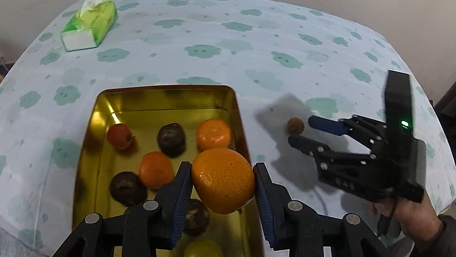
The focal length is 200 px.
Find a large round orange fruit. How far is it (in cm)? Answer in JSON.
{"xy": [223, 179], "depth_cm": 9.9}
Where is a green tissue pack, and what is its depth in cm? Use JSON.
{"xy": [86, 29], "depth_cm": 30.6}
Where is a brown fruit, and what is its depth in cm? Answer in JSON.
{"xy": [119, 135], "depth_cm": 21.2}
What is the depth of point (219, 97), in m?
0.257
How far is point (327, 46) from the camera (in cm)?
44.0
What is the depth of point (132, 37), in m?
0.370
